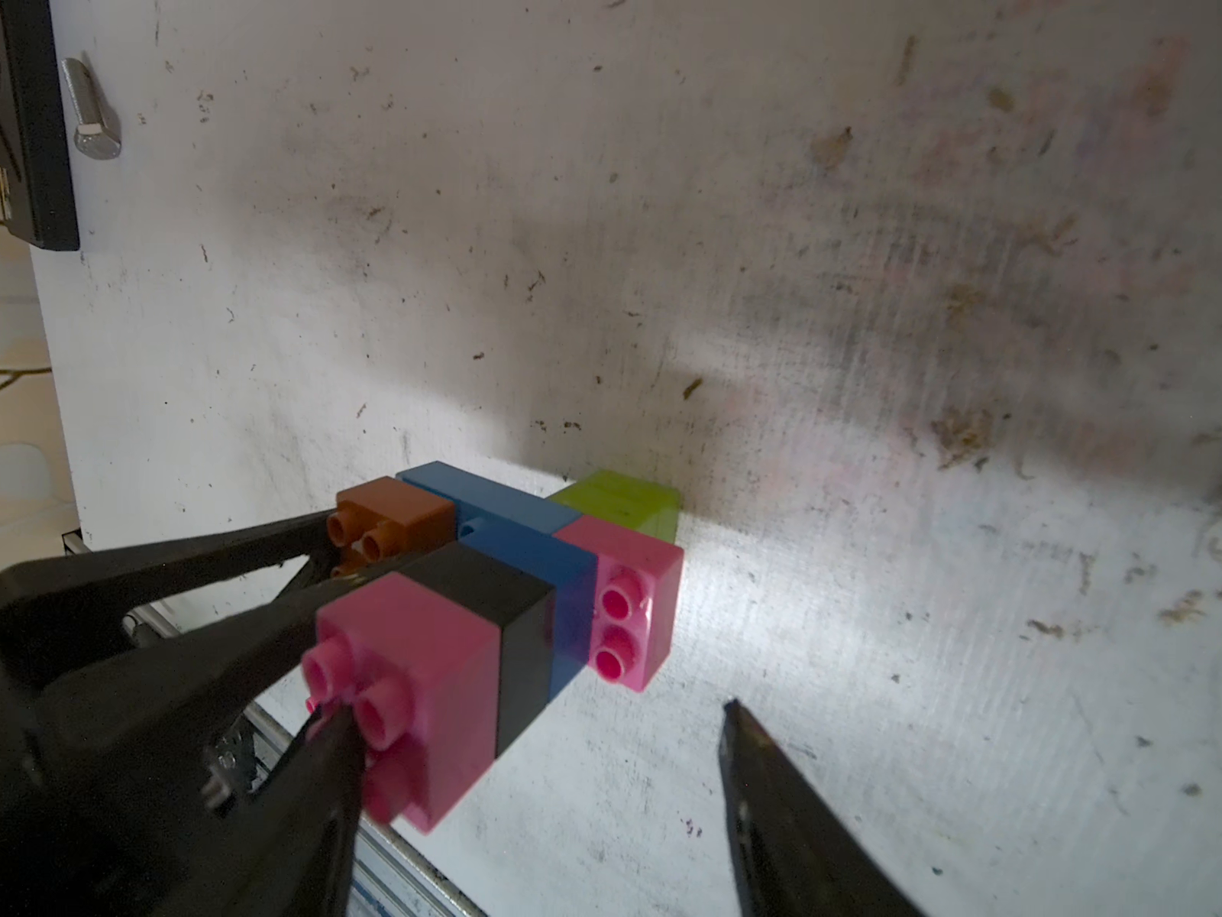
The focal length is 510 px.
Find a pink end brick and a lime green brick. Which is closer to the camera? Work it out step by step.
Pink end brick: at (425, 699), depth ≈ 8.9 cm
Lime green brick: at (624, 500), depth ≈ 17.1 cm
Depths: 8.9 < 17.1
Answer: pink end brick
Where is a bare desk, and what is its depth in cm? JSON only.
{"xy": [831, 239], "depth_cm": 13.9}
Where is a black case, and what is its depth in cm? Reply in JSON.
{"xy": [28, 120], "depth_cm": 38.0}
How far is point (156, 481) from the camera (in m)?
0.400
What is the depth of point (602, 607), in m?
0.131
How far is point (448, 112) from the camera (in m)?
0.196
